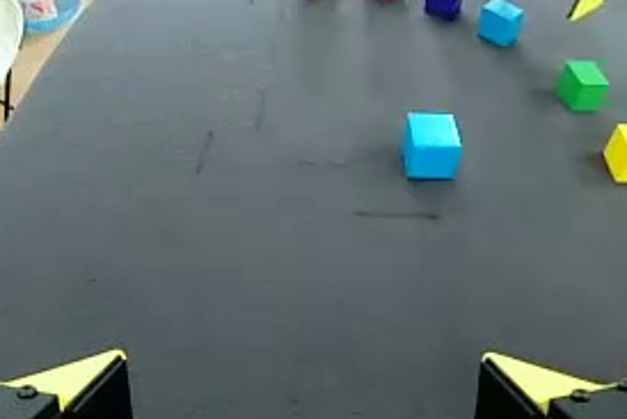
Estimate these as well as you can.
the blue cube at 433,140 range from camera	28.3 cm
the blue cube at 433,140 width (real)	3.6 cm
